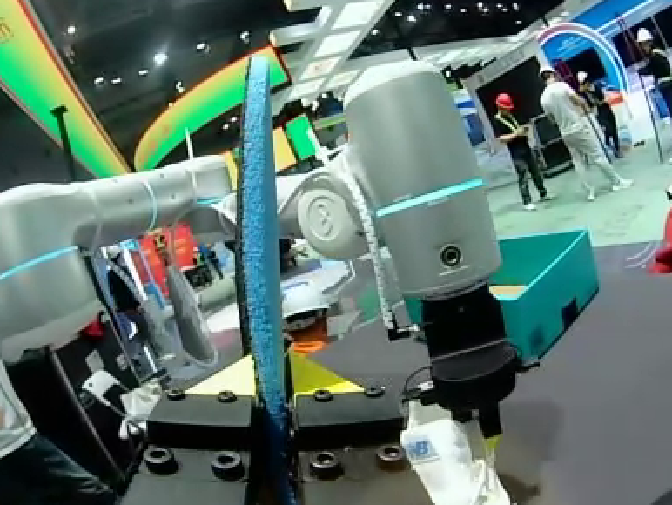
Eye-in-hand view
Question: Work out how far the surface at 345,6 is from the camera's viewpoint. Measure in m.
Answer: About 6.54 m.

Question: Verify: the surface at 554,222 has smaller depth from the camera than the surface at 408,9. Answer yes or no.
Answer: Yes

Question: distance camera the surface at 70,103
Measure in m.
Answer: Estimated at 5.19 m.

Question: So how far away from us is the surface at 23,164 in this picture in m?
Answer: Approximately 5.12 m.

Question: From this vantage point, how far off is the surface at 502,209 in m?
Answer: About 5.22 m from the camera.

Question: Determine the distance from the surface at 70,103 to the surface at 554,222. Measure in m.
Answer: The distance is about 7.96 m.

